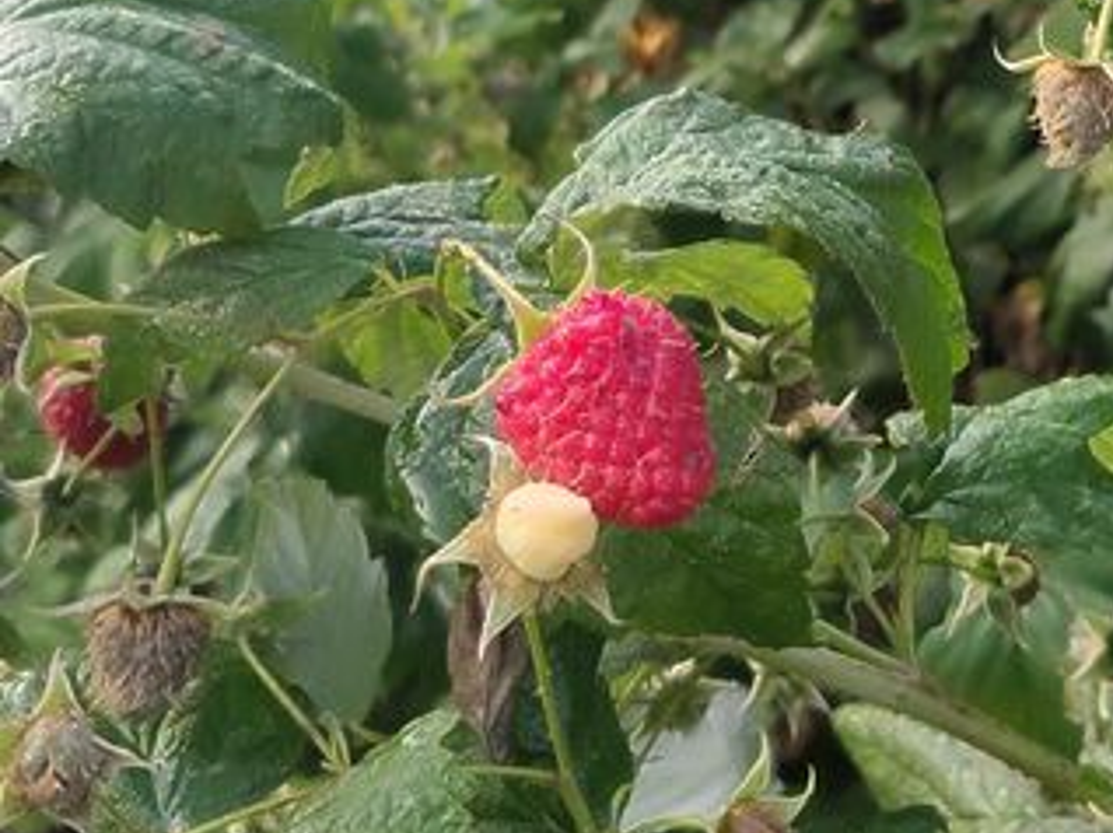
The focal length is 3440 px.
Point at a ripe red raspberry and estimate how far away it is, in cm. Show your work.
Pixel: (614, 411)
Opposite edges: (561, 313), (673, 519)
Size in the image = sqrt((673 - 561)^2 + (519 - 313)^2) = 234 px
Real size: about 2.2 cm
Distance from the camera = focal length * real size / size in the image = 3440 * 2.2 / 234 = 32.3 cm
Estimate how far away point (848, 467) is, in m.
0.390
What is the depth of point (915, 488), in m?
0.398
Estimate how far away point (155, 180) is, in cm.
36.6
